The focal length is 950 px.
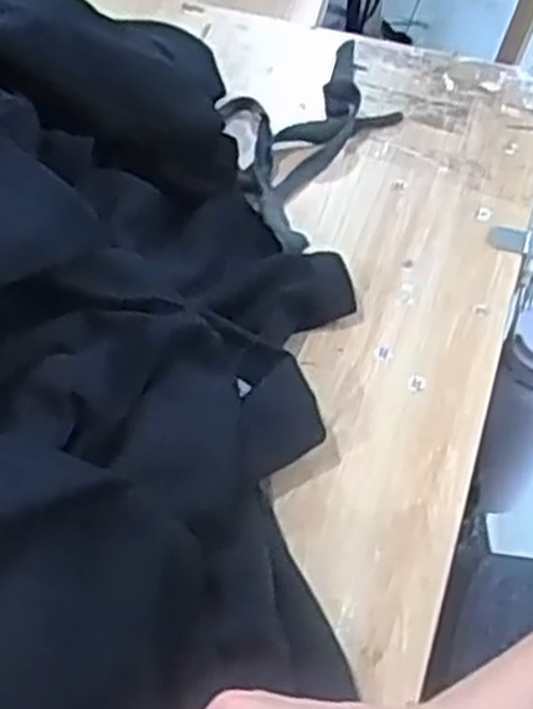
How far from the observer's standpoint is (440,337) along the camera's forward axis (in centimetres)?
62.3

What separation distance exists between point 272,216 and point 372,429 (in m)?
0.186

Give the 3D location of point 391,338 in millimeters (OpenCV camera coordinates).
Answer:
(83, -11, 624)

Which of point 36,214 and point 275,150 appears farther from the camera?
point 275,150

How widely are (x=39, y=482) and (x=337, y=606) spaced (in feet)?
0.615

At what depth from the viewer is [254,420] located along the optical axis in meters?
0.558

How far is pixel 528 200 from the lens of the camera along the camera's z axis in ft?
2.282

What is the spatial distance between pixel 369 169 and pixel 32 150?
0.284m

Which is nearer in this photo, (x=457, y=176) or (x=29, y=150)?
(x=29, y=150)

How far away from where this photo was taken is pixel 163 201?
0.651 metres

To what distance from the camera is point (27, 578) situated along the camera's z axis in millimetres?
402

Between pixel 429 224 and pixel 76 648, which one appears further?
pixel 429 224

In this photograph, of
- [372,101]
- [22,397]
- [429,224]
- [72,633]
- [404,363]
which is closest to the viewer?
[72,633]

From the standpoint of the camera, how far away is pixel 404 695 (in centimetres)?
48.1

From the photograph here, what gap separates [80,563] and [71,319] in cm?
15.6

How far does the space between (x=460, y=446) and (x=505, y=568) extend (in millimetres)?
78

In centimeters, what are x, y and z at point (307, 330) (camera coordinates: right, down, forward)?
(2.7, -1.6, 63.1)

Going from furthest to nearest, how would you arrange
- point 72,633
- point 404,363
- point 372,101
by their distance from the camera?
point 372,101, point 404,363, point 72,633

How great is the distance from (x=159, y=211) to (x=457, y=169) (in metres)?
0.233

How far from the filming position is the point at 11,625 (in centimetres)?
39.9

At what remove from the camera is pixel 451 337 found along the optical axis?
62.3 centimetres

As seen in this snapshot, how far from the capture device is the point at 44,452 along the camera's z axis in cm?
42.5

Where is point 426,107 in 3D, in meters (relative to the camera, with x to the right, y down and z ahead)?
(0.130, -0.199, 0.765)
